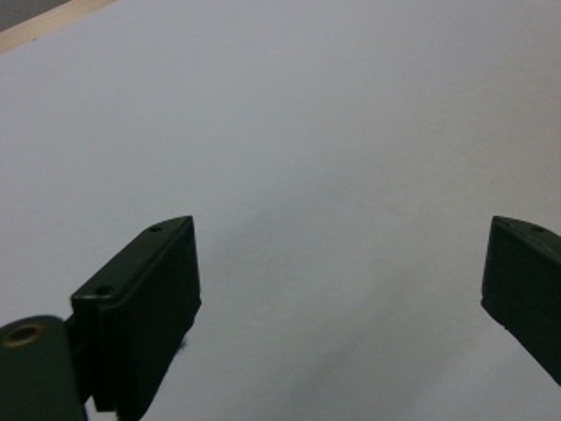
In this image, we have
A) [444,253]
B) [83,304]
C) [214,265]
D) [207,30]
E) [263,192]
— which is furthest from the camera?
[207,30]

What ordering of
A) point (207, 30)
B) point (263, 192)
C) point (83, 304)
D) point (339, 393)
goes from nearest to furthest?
point (83, 304)
point (339, 393)
point (263, 192)
point (207, 30)

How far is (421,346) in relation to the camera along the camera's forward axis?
15.2 centimetres

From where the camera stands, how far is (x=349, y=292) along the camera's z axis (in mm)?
172

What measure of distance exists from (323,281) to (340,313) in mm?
17

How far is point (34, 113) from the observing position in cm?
29.2

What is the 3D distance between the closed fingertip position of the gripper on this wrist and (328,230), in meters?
0.08

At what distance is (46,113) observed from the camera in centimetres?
29.0

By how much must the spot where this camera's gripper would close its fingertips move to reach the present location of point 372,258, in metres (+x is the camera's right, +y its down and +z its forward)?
(0.025, 0.015, 0.066)

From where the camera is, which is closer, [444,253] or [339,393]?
[339,393]

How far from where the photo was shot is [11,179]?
25.5 centimetres

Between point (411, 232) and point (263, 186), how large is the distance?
8.4cm

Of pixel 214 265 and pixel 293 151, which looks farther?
pixel 293 151

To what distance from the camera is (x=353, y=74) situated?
254 mm

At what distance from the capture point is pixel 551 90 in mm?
214

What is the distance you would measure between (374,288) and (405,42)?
18.6 centimetres

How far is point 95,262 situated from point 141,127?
0.326 ft

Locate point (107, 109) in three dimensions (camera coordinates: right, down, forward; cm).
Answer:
(-12.2, -7.2, 28.0)

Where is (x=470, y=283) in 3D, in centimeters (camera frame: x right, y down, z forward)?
(8.4, 3.2, 16.2)

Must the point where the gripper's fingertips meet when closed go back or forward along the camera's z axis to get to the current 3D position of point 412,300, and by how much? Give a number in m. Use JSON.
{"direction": "forward", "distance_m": 0.051}

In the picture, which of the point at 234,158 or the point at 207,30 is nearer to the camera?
the point at 234,158

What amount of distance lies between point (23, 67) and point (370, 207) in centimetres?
31.6

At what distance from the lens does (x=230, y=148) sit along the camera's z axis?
23.6cm

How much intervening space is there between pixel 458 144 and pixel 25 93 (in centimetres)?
31.8

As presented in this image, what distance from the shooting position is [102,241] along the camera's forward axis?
0.21m

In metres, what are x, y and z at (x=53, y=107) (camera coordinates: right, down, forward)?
(-0.165, -0.075, 0.292)

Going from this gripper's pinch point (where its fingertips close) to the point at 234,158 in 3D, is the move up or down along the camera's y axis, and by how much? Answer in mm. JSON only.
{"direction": "up", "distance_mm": 39}
